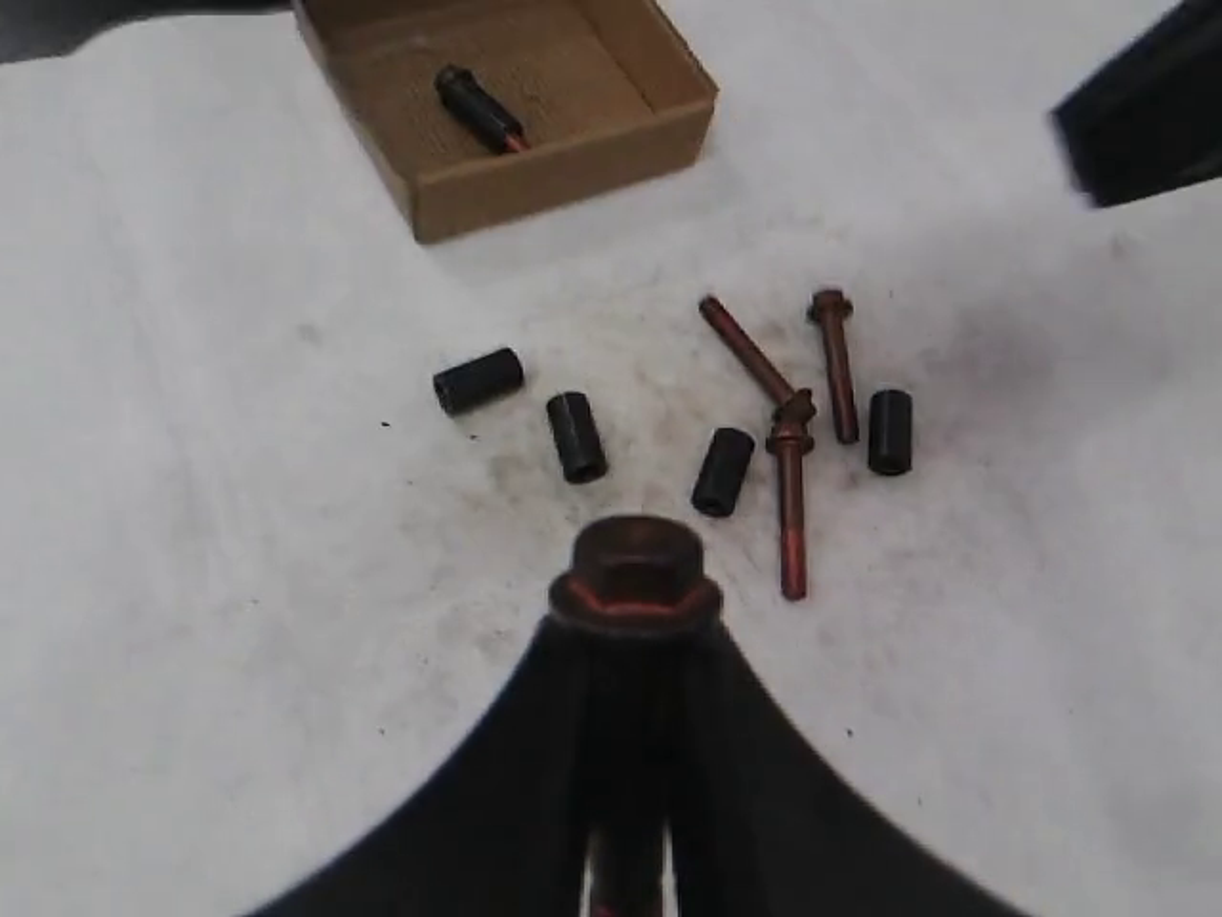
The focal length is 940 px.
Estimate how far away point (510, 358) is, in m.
0.396
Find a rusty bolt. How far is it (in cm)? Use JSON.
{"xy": [638, 581], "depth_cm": 10.4}
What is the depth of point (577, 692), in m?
0.094
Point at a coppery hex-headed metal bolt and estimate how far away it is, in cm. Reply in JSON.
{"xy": [829, 310], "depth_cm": 44.9}
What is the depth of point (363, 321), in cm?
41.5
